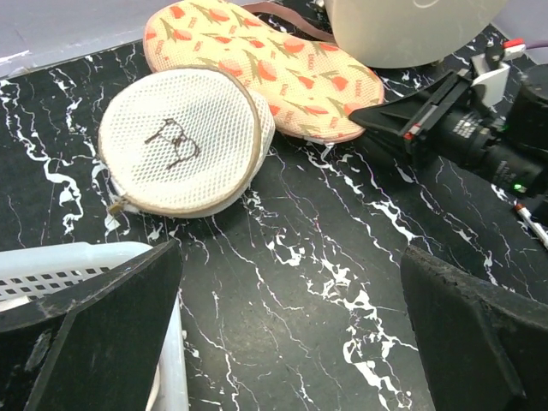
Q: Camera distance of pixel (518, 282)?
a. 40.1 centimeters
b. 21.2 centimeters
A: a
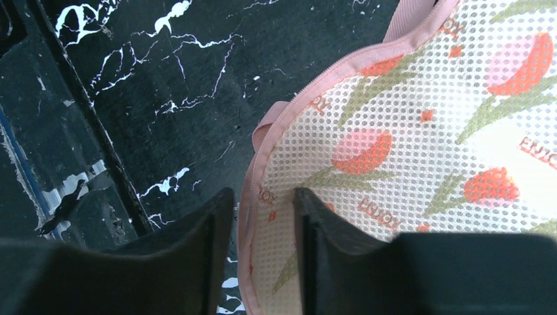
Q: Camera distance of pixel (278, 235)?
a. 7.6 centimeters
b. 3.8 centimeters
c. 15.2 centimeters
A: c
